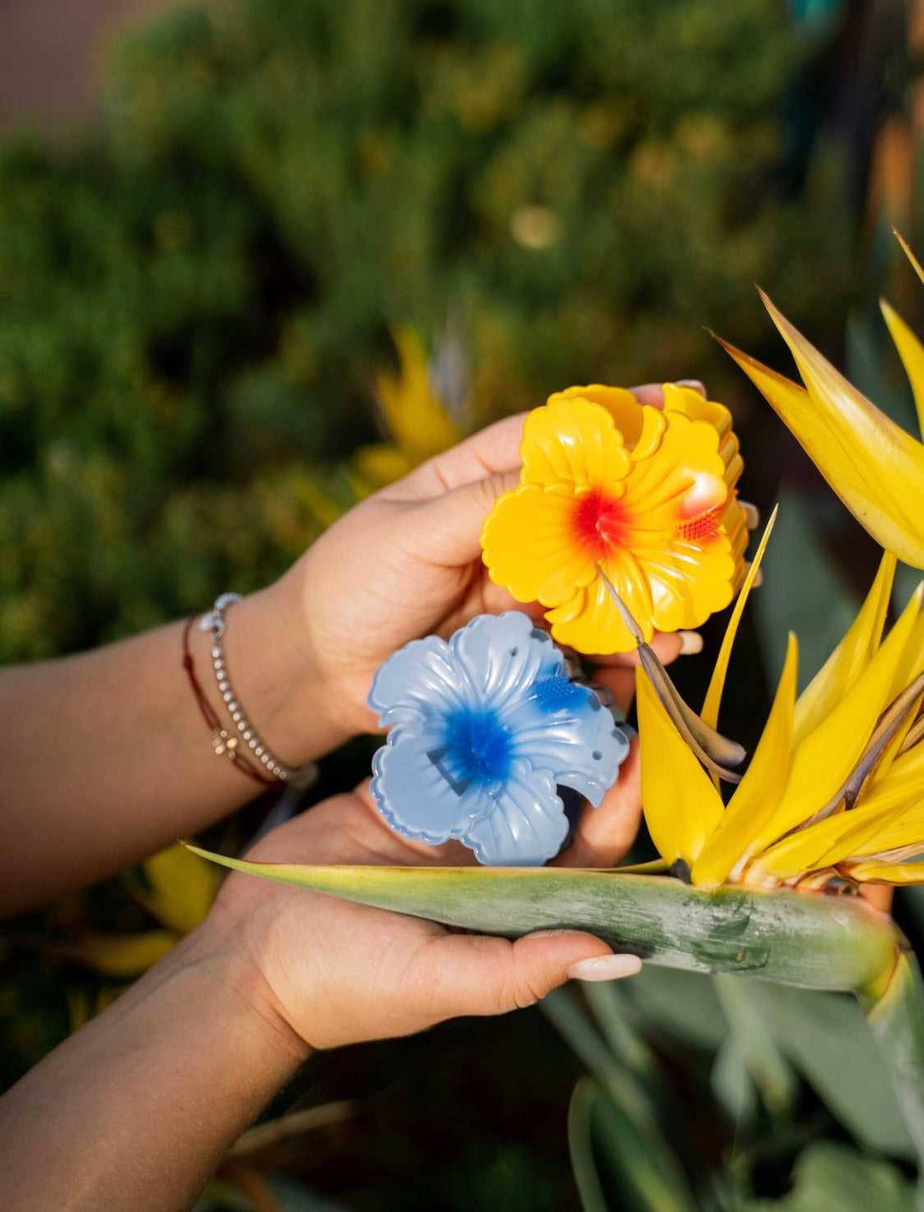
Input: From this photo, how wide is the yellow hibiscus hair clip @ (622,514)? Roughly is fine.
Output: 7 centimetres
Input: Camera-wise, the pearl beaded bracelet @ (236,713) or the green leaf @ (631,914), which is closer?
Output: The green leaf
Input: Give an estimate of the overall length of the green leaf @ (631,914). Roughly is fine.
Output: 17 centimetres
